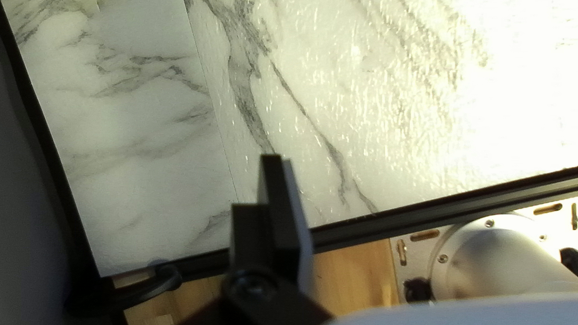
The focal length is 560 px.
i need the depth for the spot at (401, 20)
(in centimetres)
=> 52.6cm
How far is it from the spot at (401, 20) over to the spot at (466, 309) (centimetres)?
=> 47.0cm
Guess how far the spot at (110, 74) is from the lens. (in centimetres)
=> 51.2cm
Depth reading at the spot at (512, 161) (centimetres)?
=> 57.7cm
